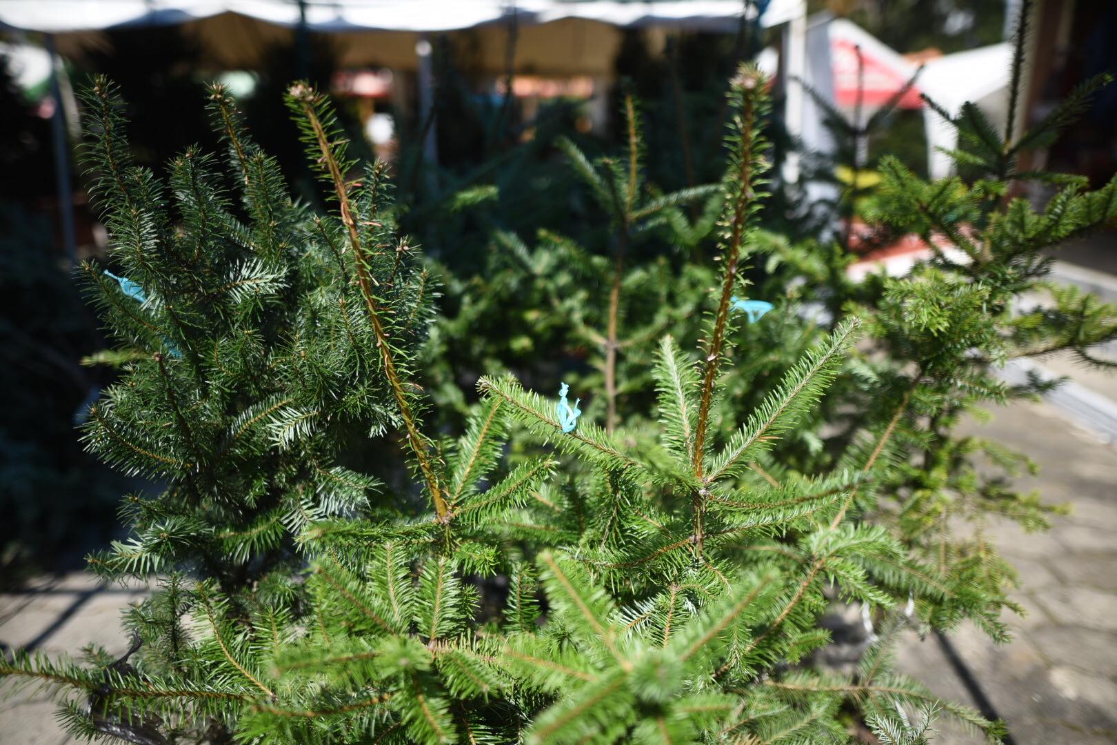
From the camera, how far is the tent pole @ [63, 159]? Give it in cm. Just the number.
439.6
